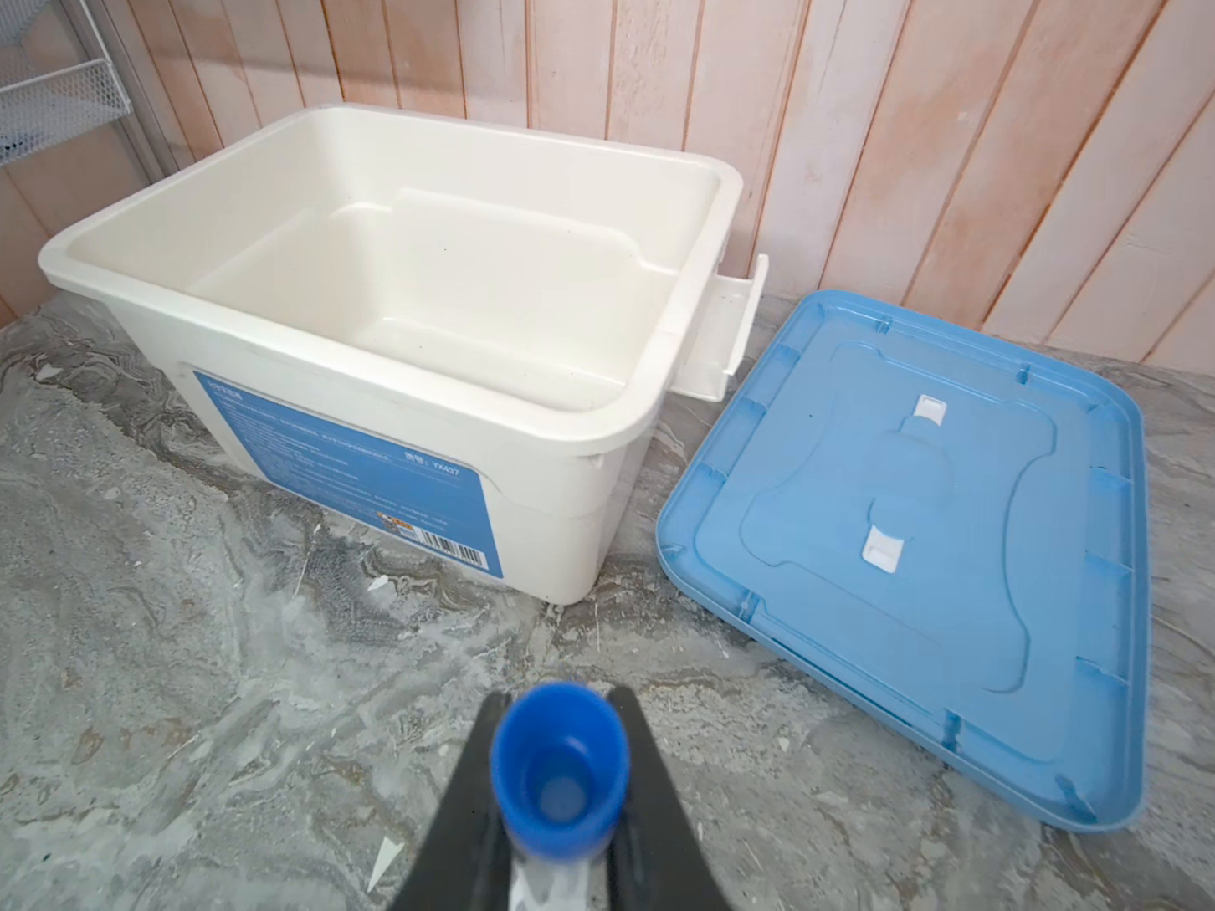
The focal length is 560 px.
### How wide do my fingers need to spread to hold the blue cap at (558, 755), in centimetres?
about 1.6 cm

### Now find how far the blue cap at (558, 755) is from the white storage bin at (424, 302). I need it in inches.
about 17.9 in

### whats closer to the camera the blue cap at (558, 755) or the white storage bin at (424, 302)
the blue cap

